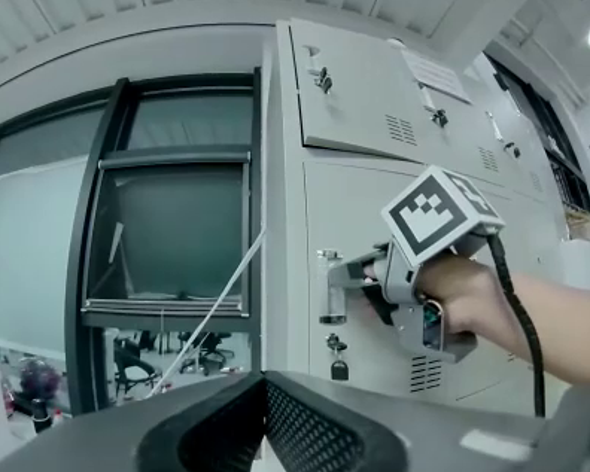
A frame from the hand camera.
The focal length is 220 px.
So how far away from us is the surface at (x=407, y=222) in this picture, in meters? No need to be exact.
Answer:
It's about 0.19 meters away.
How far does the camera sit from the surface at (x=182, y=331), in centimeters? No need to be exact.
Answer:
That's 83 centimeters.
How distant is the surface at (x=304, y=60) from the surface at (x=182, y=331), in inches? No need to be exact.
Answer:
Around 40 inches.
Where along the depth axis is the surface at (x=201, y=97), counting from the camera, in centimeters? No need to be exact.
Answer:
Roughly 138 centimeters from the viewpoint.
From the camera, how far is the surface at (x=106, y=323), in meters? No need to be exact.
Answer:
It's roughly 0.77 meters from the lens.
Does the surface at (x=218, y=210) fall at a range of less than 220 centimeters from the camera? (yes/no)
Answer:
Yes.
